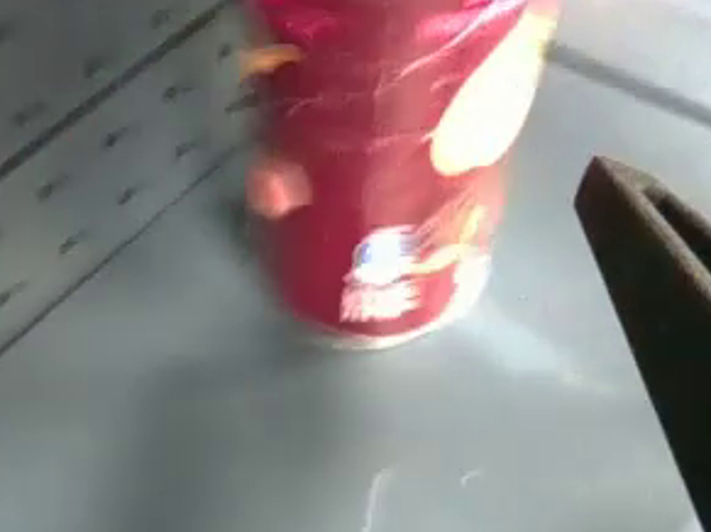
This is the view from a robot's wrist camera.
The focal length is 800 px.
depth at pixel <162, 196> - 264mm
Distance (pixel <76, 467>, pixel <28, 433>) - 18mm
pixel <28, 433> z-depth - 217mm
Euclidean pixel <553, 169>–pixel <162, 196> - 129mm
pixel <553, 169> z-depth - 283mm
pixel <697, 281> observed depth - 105mm
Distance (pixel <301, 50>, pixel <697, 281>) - 89mm
